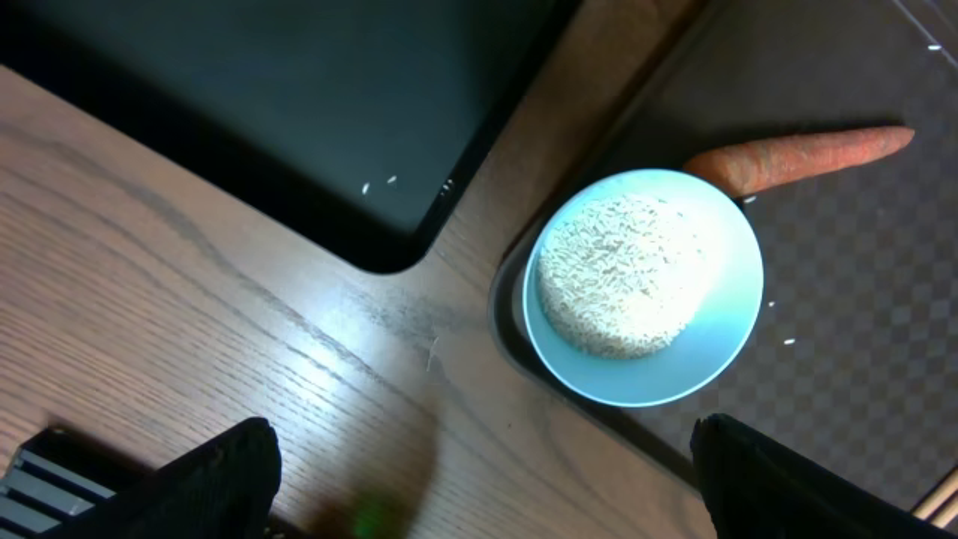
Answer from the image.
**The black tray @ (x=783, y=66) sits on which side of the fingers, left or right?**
Right

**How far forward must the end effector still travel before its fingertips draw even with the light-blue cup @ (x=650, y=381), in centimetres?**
13.9 centimetres

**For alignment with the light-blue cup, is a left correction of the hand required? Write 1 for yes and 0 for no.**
0

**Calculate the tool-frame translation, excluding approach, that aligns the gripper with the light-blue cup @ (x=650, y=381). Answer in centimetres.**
Right 9.1 centimetres / down 9.7 centimetres

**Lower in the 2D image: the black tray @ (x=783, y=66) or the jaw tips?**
The jaw tips

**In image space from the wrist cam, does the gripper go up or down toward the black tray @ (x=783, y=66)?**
Up

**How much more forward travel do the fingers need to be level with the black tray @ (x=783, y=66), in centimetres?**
21.5 centimetres

